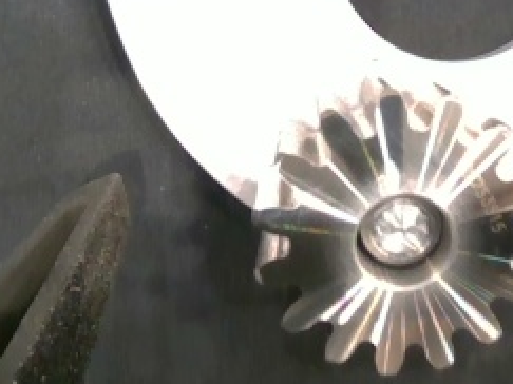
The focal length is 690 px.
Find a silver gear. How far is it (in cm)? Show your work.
Location: (393, 237)
Opposite edges: (371, 345), (434, 93)
Size in pixels = √((434 − 371)² + (345 − 93)²) = 260 px
Physical size ≈ 4.4 cm
Distance = focal length × physical size / size in pixels = 690 × 4.4 / 260 = 11.7 cm
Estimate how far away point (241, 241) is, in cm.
15.5
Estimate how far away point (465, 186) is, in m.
0.109
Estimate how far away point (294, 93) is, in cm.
13.7
